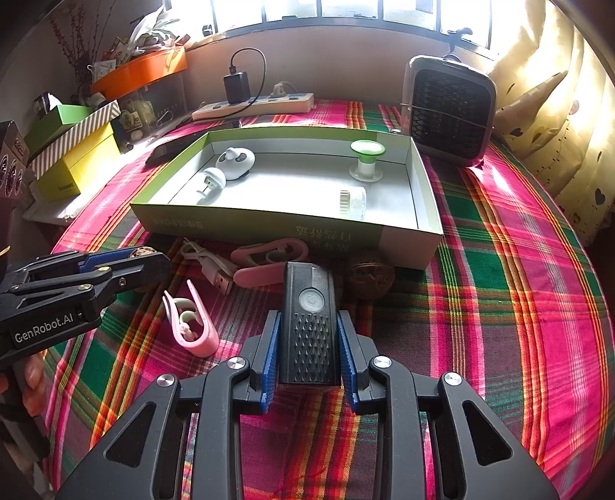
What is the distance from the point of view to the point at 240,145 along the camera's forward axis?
253mm

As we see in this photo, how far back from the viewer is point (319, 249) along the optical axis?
14.6 cm

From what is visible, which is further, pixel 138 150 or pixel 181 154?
pixel 138 150

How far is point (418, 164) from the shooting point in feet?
0.588

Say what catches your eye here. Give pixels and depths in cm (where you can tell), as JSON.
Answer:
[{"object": "black bike light", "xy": [310, 327], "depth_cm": 10.4}, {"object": "shallow green box", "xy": [292, 227], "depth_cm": 13.8}, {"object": "small dark fan", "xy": [450, 110], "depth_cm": 19.0}, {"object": "green-topped spool", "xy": [366, 160], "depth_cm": 19.8}, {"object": "pink clip", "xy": [269, 260], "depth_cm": 14.2}, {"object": "plaid cloth", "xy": [519, 308]}]

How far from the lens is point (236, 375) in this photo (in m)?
0.072

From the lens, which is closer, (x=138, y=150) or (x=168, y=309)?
(x=168, y=309)

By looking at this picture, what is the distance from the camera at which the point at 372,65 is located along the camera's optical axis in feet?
1.271

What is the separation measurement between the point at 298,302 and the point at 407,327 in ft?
0.216

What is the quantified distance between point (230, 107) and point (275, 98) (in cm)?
9.0

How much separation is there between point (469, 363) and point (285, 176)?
21.6cm

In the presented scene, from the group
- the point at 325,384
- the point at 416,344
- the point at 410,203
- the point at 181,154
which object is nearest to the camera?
the point at 325,384

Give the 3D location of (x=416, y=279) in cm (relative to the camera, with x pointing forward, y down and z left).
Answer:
(14.2, 1.4, -7.2)

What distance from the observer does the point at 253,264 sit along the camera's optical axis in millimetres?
141

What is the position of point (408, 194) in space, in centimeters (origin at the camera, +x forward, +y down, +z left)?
(19.5, -5.8, -9.3)

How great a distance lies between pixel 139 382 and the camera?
0.340ft

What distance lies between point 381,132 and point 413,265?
148mm

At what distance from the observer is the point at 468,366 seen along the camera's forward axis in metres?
0.102
